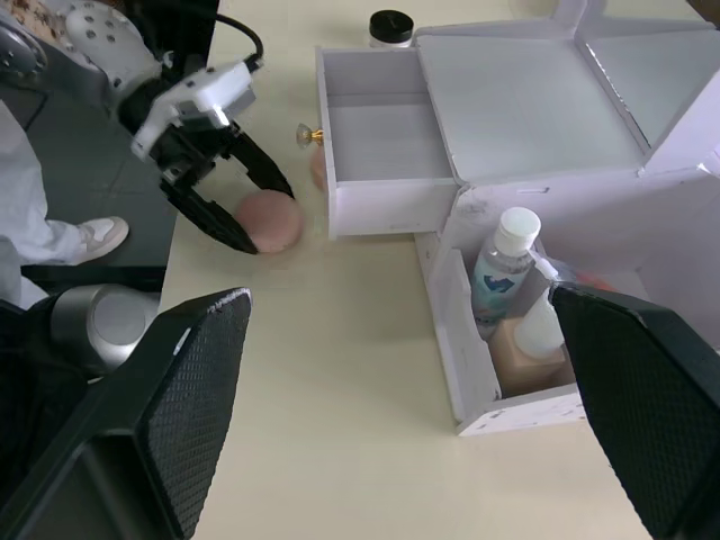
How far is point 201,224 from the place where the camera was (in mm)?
319

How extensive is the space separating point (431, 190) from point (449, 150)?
29 mm

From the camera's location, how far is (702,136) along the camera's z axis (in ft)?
0.785

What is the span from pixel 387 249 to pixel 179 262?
0.167 metres

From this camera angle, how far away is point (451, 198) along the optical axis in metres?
0.274

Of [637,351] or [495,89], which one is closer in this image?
[637,351]

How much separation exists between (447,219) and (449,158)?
0.041 metres

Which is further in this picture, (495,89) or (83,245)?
(83,245)

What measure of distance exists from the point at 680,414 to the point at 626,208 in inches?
10.60

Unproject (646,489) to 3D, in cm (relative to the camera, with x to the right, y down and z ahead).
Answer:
(4.7, 3.7, 7.0)

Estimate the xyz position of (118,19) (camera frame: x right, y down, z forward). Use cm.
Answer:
(-17.7, -18.0, 32.2)

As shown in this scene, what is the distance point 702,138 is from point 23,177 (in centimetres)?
113.7

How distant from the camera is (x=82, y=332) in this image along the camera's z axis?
40.1 centimetres

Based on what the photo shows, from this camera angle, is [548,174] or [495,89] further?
[495,89]

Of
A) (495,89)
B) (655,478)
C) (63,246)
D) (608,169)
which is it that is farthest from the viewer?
(63,246)

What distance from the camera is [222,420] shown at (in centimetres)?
8.2

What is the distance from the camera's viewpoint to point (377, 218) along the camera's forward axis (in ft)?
0.924

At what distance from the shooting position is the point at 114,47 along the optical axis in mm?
311

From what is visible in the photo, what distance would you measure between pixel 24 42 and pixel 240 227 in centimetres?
17.4

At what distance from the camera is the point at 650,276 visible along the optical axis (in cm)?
33.6

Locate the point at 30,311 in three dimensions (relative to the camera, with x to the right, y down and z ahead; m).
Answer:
(-0.315, 0.045, 0.418)

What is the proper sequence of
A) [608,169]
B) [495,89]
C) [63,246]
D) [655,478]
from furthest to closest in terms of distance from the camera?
[63,246] → [495,89] → [608,169] → [655,478]

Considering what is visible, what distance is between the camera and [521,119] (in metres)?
0.289
